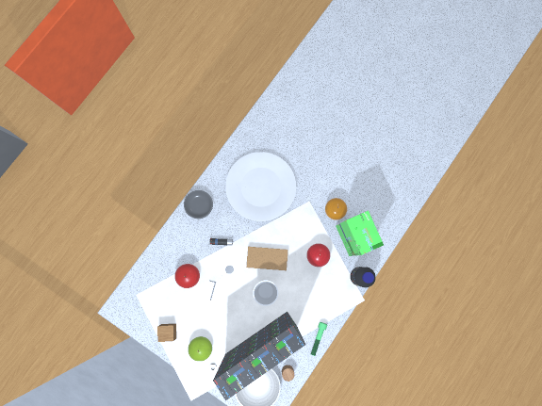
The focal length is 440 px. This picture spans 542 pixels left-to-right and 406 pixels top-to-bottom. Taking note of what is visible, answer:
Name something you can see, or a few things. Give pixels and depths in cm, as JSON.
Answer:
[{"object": "plate", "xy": [260, 186], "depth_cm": 132.8}, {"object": "bottle", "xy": [363, 276], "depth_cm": 118.1}, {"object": "bowl", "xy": [198, 204], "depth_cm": 131.9}, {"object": "block", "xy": [166, 332], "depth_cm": 123.0}]

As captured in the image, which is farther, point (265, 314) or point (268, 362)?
point (265, 314)

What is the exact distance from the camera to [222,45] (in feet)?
7.839

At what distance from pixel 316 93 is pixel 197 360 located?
85.5 centimetres

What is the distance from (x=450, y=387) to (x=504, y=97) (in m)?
1.564

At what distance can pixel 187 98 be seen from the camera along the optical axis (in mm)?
2348

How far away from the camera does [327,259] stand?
49.24 inches

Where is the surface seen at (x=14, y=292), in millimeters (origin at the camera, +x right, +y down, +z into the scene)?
(-1239, 435, 2208)

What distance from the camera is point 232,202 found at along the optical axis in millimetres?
1310

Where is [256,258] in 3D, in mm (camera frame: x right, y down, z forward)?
(-41, 161, 1281)

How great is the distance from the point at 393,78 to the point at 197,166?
1208 millimetres

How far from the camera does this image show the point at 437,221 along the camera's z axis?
2.271 metres

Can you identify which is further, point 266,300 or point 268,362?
point 266,300

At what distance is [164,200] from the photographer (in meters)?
2.275

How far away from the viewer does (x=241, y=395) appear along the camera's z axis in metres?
1.236

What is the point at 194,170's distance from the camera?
2.297 meters

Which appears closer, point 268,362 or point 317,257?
point 268,362

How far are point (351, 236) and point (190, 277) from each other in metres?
0.453
